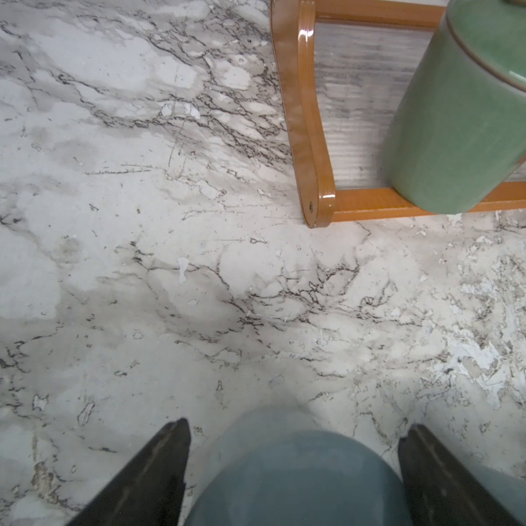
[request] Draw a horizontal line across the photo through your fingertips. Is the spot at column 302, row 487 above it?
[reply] no
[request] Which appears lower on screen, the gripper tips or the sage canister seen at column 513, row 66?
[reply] the gripper tips
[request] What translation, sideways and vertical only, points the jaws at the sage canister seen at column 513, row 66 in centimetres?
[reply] right 9 centimetres, up 10 centimetres
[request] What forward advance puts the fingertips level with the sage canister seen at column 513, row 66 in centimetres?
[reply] 8 centimetres
